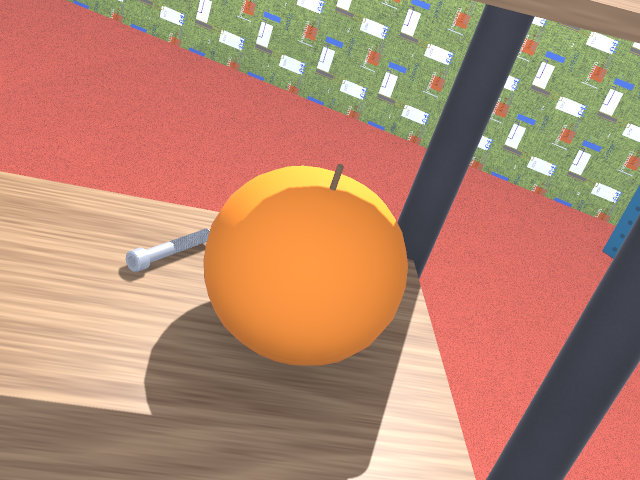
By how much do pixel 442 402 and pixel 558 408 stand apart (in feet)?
0.324

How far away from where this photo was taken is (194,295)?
39.4 cm

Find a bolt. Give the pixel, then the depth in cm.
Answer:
(163, 250), 40.1 cm

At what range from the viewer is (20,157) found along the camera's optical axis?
2.719m

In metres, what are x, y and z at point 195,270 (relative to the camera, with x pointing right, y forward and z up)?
(-0.054, 0.408, -0.013)

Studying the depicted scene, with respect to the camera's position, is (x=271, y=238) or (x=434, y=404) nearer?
(x=271, y=238)

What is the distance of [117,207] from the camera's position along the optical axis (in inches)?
16.88

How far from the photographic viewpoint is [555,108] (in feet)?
10.854

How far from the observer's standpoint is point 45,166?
2.718 m

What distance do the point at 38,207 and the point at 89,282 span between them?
5.3 centimetres

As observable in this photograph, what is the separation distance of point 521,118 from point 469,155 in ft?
9.928

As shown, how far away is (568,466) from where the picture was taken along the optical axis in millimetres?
302

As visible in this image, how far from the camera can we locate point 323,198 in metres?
0.343

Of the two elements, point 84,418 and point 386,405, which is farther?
point 386,405

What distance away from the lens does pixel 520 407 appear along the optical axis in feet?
8.052

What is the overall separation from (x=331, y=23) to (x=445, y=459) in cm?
315.9

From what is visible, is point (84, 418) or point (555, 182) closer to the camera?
point (84, 418)

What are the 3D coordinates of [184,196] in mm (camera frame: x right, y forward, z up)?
(-403, 2799, 129)
